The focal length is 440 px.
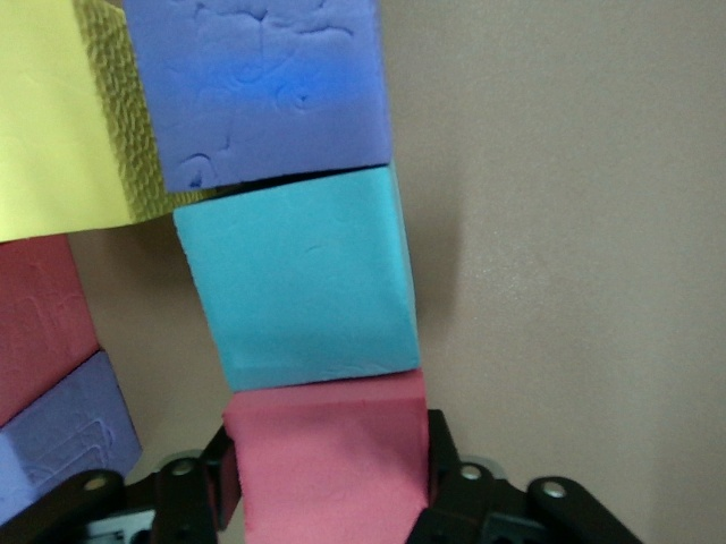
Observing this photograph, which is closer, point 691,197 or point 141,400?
point 691,197

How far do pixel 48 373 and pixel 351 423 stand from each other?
132mm

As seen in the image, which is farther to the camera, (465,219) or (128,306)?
(128,306)

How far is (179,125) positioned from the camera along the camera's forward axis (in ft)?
0.368

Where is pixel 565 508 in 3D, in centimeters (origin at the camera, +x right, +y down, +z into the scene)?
(4.5, 5.2, 9.8)

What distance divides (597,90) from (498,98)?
0.034 metres

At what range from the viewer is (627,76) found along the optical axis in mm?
152

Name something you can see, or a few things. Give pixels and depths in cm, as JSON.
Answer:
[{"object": "yellow block", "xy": [57, 113], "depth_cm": 11.5}]

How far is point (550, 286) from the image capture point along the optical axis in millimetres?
178

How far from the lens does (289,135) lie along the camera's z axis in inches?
4.33

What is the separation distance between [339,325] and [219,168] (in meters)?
0.054

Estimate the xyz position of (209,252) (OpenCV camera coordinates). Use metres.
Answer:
(-0.043, -0.007, 0.120)

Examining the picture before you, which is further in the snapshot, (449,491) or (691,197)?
(691,197)

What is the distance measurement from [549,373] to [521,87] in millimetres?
117

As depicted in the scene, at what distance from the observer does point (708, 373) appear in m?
0.184

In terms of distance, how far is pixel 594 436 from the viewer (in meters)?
0.198

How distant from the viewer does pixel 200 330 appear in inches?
7.75

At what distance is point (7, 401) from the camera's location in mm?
156
